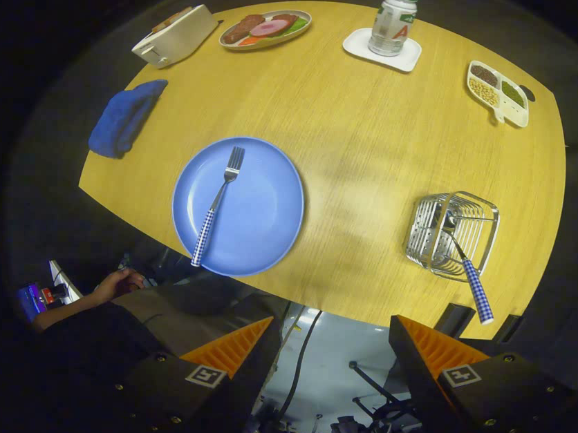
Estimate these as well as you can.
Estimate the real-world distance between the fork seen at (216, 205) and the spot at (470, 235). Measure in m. 0.382m
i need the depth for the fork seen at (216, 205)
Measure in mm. 313mm
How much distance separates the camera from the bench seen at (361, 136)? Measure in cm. 29.3cm
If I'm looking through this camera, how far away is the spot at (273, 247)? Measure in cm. 30.5cm
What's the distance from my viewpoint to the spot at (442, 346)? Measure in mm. 77mm
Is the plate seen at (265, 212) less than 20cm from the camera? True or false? False
